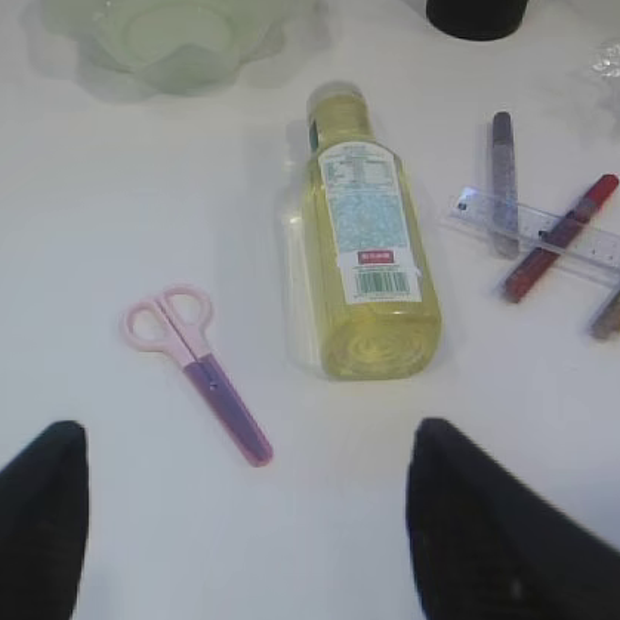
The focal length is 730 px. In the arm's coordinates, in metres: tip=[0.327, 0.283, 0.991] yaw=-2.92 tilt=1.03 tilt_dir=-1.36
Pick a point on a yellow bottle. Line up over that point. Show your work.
Yellow bottle: pixel (366, 236)
Going straight down, the gripper lands: below the image
Offset right in the image ~ 0.069 m
Offset up in the image ~ 0.207 m
Image right, in the arm's axes = (cos(yaw), sin(yaw)) = (cos(-2.92), sin(-2.92)) = (-0.976, -0.220)
Image up, in the arm's axes = (-sin(yaw), cos(yaw)) = (0.220, -0.976)
Move = offset right * image right + offset up * image up = 0.069 * (-0.976, -0.220) + 0.207 * (0.220, -0.976) = (-0.022, -0.217) m
Target = tip + move = (0.327, 0.283) + (-0.022, -0.217) = (0.305, 0.066) m
Distance to move = sqrt((-0.022)**2 + (-0.217)**2) = 0.218 m
Lined up before the move (within 0.02 m)? 0.218 >= 0.02, so no
